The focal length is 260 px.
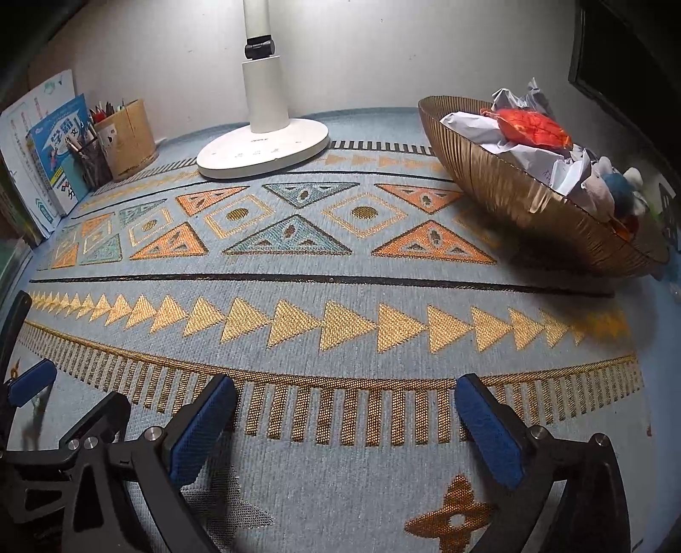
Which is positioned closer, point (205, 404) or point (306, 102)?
point (205, 404)

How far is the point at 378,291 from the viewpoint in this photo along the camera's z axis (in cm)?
14.2

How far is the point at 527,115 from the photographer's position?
103 mm

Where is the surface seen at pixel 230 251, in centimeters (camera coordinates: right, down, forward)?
(-7.5, -3.3, 16.2)

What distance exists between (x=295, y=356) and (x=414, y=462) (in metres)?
0.072

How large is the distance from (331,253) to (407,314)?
0.196ft

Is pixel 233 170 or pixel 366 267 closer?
pixel 366 267

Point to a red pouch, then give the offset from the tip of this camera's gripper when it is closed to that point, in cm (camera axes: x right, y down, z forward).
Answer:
(532,123), offset (11.3, -14.4, -3.0)

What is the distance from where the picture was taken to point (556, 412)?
9.5 centimetres

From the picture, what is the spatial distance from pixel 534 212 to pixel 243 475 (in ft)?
0.620

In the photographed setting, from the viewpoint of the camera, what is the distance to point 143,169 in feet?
0.935

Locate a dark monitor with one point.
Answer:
(630, 55)

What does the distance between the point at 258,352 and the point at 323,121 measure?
332mm

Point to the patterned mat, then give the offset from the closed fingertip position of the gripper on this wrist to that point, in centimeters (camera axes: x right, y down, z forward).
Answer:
(324, 272), offset (-1.2, -5.3, 2.0)

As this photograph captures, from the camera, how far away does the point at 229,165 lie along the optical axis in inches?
8.24

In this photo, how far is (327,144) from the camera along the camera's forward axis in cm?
26.1

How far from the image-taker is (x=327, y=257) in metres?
0.156

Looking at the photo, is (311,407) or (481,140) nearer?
(311,407)

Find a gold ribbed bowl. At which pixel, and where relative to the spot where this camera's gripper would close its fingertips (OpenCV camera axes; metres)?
[519,192], offset (0.090, -0.093, -0.024)

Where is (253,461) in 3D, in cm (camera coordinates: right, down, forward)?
(-3.8, 6.8, 9.1)

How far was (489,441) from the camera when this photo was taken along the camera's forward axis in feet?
0.232
